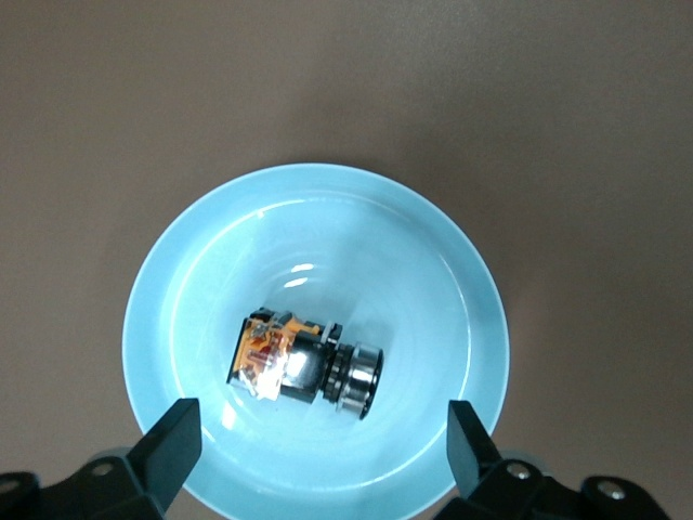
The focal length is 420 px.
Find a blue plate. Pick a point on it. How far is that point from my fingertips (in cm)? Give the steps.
Where the fingertips would meet: at (323, 423), depth ≈ 16.4 cm
Blue plate: at (326, 243), depth ≈ 20.6 cm
Ahead = object depth - fingertip depth = 20.6 - 16.4 = 4.2 cm
Right of the fingertips ≈ -0.1 cm
Down from the fingertips ≈ -7.3 cm
Distance = sqrt(ahead^2 + right^2 + down^2) = sqrt(4.2^2 + (-0.1)^2 + (-7.3)^2) = 8.4 cm
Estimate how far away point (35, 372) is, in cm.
22.3
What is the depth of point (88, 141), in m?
0.21
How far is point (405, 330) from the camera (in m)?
0.21
